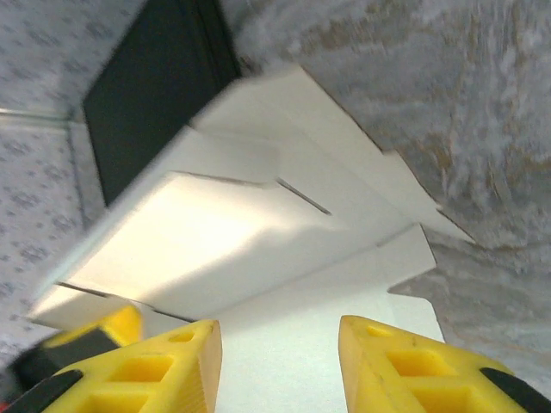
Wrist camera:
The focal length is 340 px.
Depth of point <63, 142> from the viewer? 78.7 centimetres
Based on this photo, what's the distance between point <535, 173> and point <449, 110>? 7.4 centimetres
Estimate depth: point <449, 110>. 26.0 centimetres
